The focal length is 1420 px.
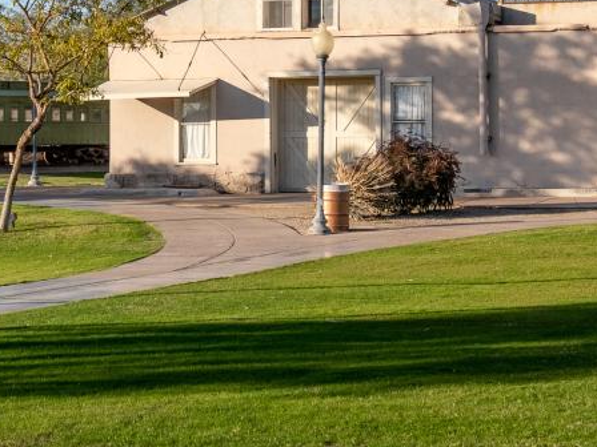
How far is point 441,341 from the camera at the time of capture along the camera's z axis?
11251 millimetres

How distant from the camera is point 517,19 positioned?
31505 millimetres

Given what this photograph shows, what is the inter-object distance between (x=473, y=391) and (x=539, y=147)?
22.8m

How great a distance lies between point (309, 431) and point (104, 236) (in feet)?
52.2

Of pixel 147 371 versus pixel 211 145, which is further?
pixel 211 145

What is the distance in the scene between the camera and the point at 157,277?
56.7 ft

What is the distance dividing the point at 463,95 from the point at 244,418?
78.1 feet

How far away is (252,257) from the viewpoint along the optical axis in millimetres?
19492

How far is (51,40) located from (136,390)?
53.6 ft

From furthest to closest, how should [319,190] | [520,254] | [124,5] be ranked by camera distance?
[124,5]
[319,190]
[520,254]

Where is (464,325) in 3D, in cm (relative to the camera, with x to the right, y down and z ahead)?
(141, 87, 1221)

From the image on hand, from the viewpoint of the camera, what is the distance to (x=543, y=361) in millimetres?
10244

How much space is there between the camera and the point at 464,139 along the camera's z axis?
31.6 metres

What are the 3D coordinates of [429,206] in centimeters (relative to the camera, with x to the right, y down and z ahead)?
(248, -32, 2690)

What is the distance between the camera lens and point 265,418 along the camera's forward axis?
328 inches

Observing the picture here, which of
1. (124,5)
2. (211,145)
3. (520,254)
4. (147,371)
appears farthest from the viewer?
(211,145)

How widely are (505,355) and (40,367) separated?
3.40 m

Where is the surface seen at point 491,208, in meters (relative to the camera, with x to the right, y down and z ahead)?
(3.76, -0.30, 27.91)

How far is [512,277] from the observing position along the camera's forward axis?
16.7m

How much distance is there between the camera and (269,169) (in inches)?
1302

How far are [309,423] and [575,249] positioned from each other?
1270cm

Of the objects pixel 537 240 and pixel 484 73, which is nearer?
pixel 537 240

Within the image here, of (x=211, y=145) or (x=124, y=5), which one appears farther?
(x=211, y=145)
